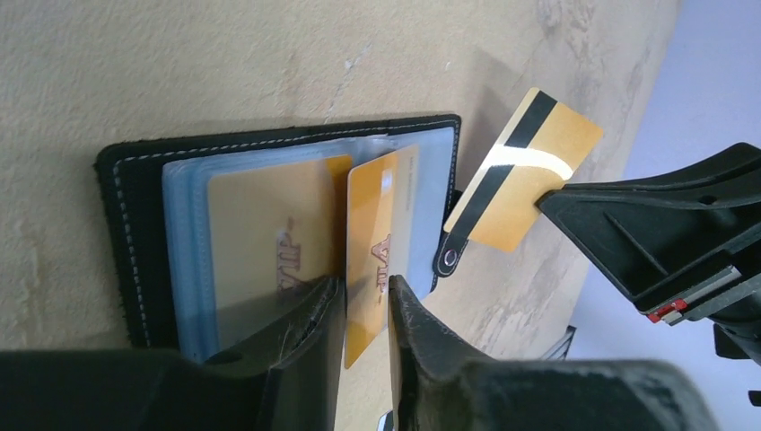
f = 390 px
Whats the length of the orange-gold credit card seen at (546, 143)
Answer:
84 millimetres
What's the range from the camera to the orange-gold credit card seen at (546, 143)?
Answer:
199 millimetres
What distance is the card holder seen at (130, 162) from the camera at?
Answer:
90 millimetres
